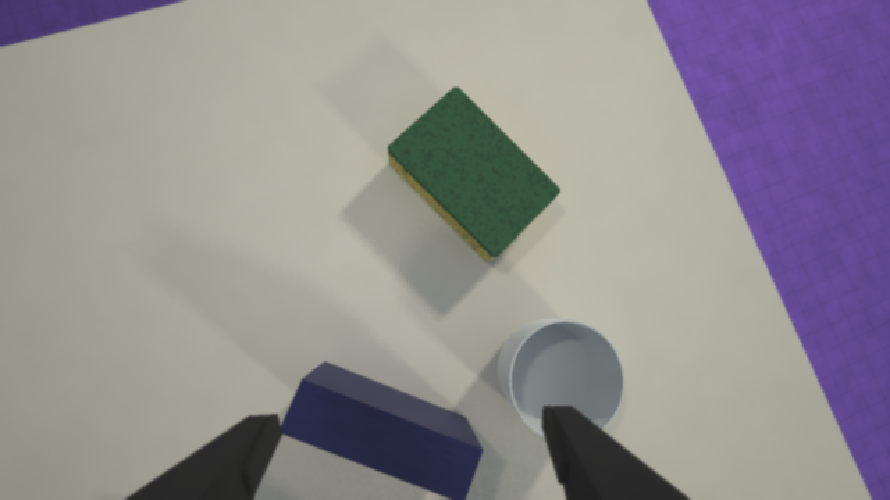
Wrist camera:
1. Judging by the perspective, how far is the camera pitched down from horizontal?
81°
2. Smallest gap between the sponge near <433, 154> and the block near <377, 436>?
10.1 centimetres
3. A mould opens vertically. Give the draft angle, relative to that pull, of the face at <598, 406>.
3°
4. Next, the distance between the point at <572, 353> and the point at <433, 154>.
16.4 centimetres
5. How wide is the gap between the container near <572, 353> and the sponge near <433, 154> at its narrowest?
4.8 centimetres
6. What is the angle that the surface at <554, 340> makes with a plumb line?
90°
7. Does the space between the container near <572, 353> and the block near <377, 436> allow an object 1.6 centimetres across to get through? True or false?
true
